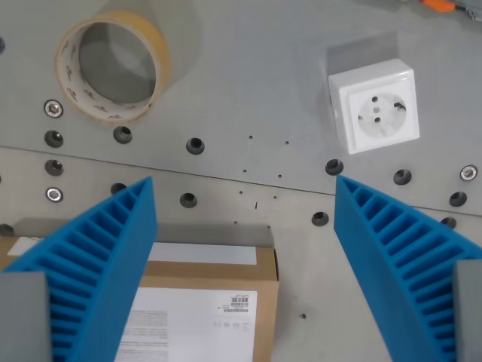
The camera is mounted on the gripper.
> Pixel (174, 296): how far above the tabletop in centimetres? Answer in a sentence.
It's 6.3 cm up.
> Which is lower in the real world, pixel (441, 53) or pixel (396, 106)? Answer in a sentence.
Pixel (441, 53) is lower.
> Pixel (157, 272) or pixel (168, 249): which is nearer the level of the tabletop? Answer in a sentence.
Pixel (168, 249) is lower.
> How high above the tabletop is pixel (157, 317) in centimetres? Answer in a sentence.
It's 6.3 cm up.
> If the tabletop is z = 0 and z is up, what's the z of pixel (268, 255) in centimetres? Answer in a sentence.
It's 2.0 cm up.
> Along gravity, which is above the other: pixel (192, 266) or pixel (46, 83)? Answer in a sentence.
It's pixel (192, 266).
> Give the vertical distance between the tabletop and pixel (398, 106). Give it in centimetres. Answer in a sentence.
Its height is 3.8 cm.
